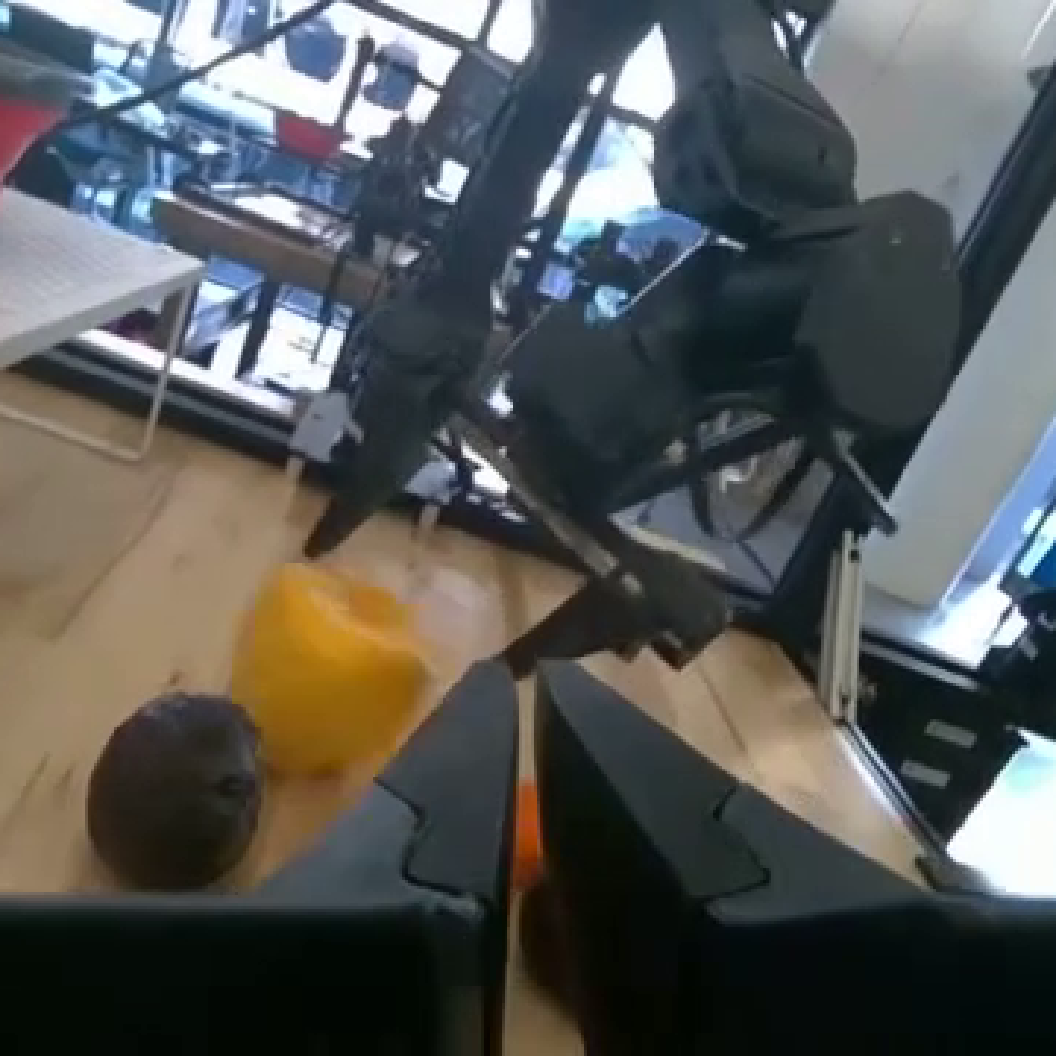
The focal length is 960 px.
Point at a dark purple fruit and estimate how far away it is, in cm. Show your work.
Pixel: (171, 805)
Edge pixels: (89, 790), (259, 790)
Apparent size = 259 - 89 = 170 px
Real size ≈ 5.2 cm
Depth = focal length * real size / apparent size = 960 * 5.2 / 170 = 29.4 cm
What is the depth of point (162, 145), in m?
3.538
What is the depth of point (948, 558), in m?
3.994
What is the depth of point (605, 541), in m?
0.358
